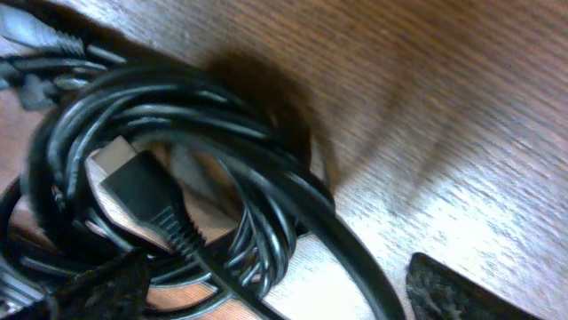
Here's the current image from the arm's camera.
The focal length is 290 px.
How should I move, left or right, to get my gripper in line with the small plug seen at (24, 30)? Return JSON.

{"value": "left"}

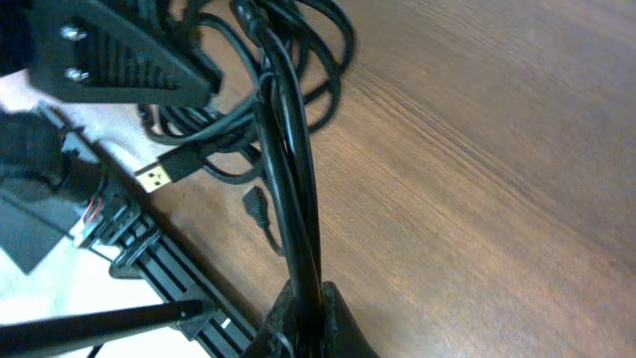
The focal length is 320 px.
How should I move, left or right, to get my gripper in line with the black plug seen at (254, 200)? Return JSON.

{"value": "left"}

